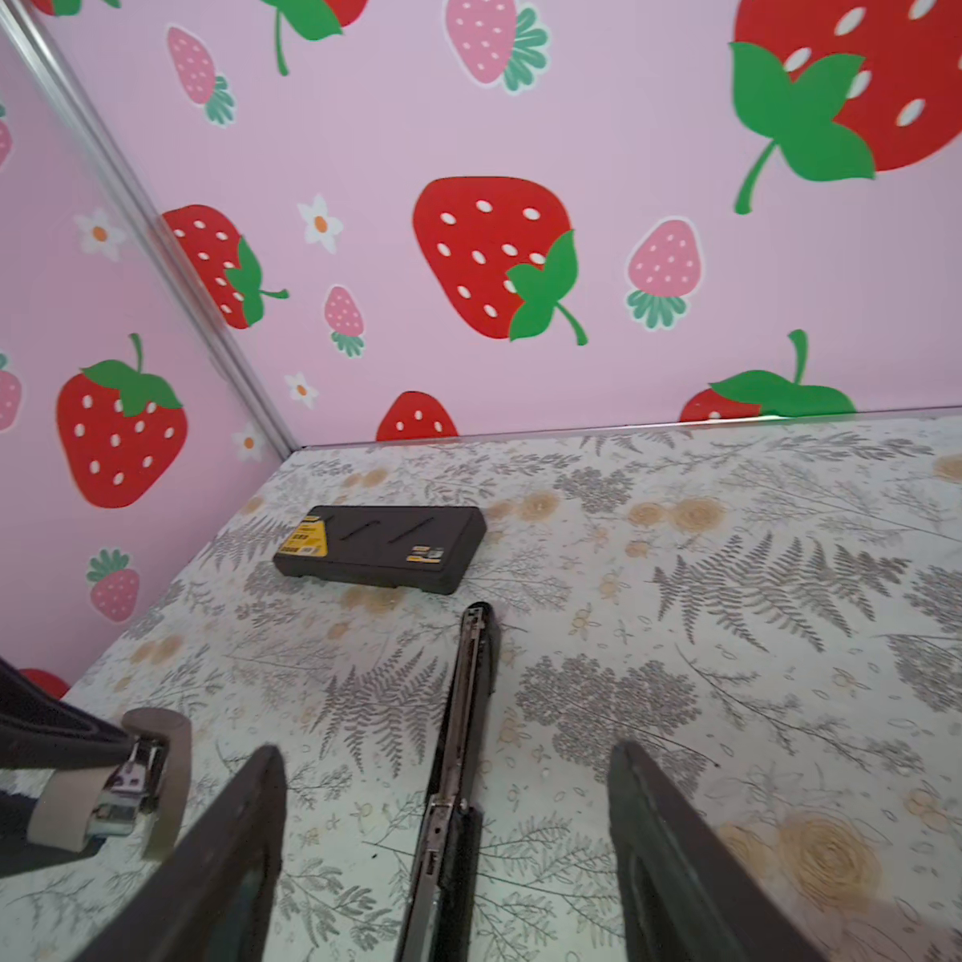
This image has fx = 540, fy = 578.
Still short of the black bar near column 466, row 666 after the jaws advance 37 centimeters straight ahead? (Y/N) N
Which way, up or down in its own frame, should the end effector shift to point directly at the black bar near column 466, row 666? down
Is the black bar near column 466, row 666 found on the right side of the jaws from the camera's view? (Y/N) Y
